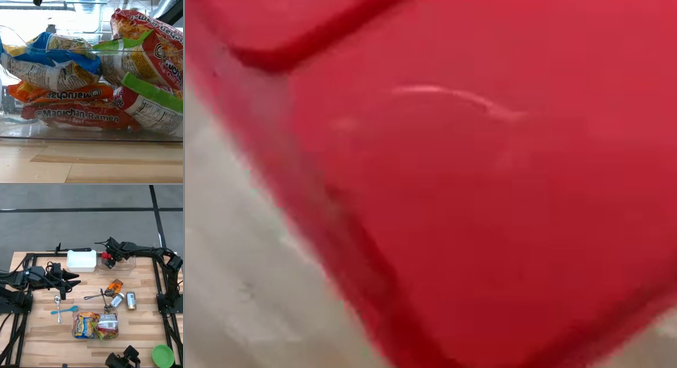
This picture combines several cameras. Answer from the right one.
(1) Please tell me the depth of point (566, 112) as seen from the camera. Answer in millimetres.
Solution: Approximately 73 millimetres.
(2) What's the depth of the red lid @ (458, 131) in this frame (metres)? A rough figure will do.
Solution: Approximately 0.07 metres.
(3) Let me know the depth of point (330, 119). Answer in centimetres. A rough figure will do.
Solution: Approximately 7 centimetres.
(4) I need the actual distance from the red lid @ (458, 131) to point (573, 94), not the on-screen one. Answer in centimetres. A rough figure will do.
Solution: Approximately 1 centimetre.
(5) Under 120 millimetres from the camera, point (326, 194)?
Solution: Yes.
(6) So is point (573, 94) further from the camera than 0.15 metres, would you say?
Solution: No.
